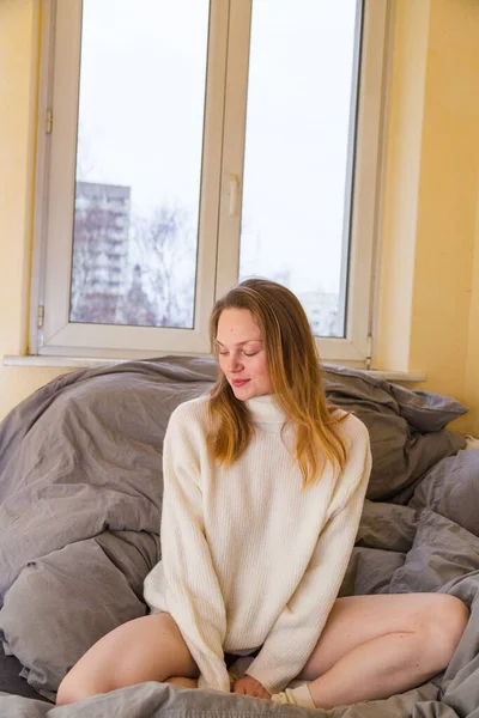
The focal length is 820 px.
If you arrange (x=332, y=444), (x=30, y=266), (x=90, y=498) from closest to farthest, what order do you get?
(x=332, y=444) < (x=90, y=498) < (x=30, y=266)

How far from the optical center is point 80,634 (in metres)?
1.48

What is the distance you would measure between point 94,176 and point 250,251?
60 centimetres

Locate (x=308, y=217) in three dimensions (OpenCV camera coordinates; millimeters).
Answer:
(251, -517, 3004)

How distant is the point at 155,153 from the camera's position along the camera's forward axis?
9.13 ft

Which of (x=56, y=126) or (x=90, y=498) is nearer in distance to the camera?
(x=90, y=498)

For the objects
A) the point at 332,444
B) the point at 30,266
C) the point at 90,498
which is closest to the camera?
the point at 332,444

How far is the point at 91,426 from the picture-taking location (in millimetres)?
2088

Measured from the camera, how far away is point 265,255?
9.66ft

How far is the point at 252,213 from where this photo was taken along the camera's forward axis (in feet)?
9.59

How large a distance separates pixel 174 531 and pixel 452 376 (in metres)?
1.76

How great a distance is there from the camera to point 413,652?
4.22ft

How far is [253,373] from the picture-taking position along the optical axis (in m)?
1.48

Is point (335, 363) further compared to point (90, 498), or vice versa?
point (335, 363)

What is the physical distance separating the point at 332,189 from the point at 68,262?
101cm

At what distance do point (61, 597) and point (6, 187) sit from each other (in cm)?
144

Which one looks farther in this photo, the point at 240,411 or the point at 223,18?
the point at 223,18

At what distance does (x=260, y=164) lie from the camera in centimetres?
292

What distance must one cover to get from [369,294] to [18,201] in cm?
129

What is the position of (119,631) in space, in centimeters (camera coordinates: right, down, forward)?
(-19, 44, 132)

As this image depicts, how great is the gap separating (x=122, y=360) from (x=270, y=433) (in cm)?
115

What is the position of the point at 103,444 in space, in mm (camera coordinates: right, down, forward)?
(-339, 214, 2057)

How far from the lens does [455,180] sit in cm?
291
